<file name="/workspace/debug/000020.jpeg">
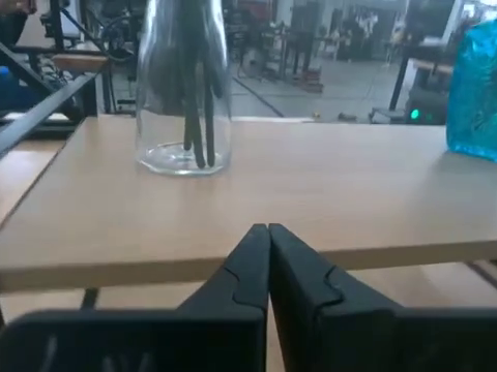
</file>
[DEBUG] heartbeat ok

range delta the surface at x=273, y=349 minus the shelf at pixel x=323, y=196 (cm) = 8.1
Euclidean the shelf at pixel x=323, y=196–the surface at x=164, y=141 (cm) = 9.6
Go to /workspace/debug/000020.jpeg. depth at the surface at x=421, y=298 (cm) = 34.1
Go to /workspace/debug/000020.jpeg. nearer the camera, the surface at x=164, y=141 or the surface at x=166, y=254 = surface at x=166, y=254
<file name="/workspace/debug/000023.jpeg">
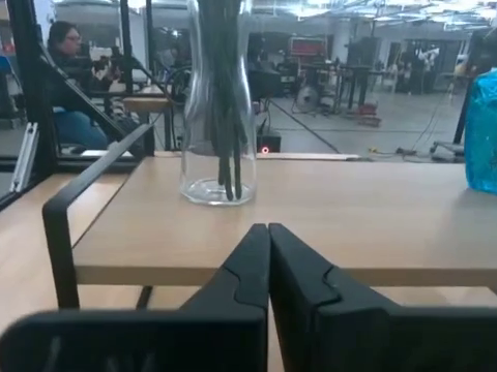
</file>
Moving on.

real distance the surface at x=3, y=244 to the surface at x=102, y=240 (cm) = 36.2
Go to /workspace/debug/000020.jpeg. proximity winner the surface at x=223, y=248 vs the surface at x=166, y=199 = surface at x=223, y=248
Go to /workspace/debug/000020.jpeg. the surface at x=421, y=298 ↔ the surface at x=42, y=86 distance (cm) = 65.2
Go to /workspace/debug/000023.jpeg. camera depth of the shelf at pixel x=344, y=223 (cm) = 21.9
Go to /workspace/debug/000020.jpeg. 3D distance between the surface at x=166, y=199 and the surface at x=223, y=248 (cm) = 4.5
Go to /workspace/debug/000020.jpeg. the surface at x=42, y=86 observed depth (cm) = 57.4
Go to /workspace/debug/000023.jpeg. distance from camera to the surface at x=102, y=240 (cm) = 17.8
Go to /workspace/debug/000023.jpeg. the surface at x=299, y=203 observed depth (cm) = 24.5
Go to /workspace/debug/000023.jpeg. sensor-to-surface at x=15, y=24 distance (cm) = 58.8
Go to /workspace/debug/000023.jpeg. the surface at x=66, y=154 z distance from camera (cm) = 74.5
